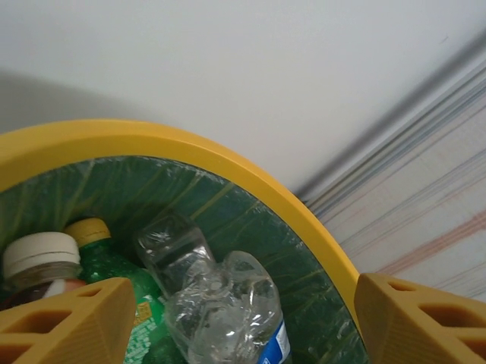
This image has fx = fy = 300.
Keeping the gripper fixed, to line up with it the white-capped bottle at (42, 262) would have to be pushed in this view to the right.
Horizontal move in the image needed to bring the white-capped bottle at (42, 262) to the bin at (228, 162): right.
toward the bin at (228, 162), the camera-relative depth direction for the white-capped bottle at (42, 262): farther
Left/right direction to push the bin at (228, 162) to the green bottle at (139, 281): left.
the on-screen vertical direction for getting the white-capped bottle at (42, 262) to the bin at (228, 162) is up
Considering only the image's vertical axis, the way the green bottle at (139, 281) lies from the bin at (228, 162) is down.
